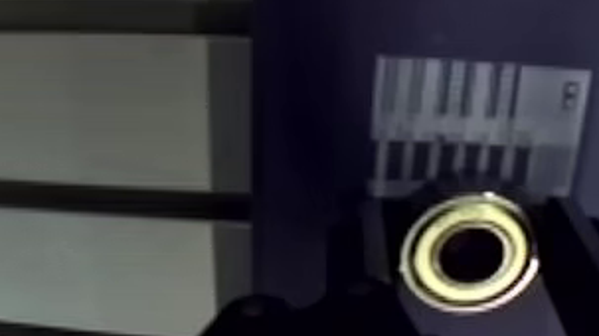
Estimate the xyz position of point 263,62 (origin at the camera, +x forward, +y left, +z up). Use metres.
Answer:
(0.143, 0.007, 0.020)

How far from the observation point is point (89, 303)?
0.692ft

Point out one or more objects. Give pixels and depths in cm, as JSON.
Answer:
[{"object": "bearing", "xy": [471, 250], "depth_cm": 18.0}, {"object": "pale barred label", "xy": [481, 121], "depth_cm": 17.2}]

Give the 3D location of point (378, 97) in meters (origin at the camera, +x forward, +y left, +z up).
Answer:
(0.170, -0.018, 0.016)

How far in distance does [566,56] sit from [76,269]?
0.463ft

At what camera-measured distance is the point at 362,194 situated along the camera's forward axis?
182 mm

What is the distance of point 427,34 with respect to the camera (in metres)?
0.163

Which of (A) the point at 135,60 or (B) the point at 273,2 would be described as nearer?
(B) the point at 273,2

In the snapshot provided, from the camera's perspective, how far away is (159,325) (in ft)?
0.698

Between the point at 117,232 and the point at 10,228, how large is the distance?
0.105 feet

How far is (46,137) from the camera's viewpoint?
0.188 metres

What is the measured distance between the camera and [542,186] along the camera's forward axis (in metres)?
0.179

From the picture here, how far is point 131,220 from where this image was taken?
0.198m

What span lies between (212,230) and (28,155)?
53 millimetres

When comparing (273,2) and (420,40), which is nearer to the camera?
(273,2)

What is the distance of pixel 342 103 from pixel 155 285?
0.077m

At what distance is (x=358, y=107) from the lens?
6.76 inches

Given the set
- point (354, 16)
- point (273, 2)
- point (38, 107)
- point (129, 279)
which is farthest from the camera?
point (129, 279)
